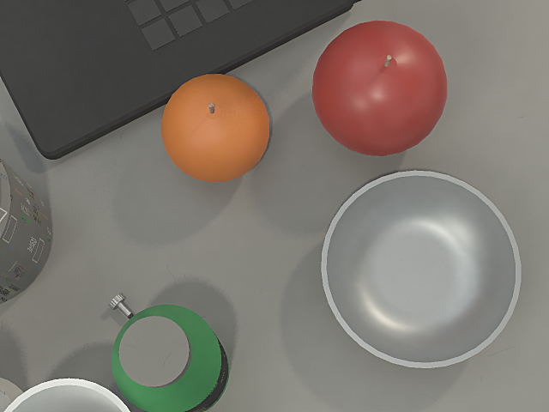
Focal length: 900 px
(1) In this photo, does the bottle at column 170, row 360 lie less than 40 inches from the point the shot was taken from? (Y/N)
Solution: Y.
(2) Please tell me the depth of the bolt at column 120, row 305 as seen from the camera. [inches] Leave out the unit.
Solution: 20.7
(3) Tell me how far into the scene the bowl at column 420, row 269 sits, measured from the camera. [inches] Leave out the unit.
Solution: 21.0
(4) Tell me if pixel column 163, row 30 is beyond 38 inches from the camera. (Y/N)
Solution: N.
